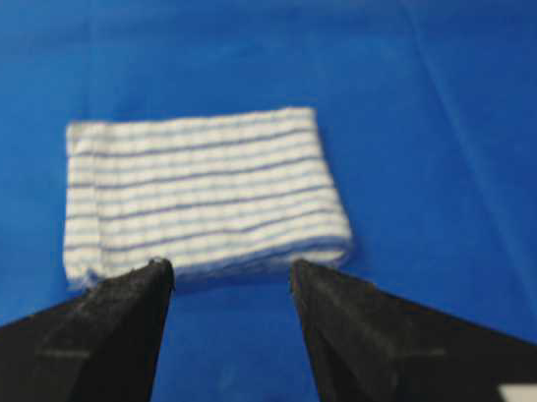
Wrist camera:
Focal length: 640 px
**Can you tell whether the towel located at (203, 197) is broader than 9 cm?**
yes

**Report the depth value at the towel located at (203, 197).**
about 42.9 cm

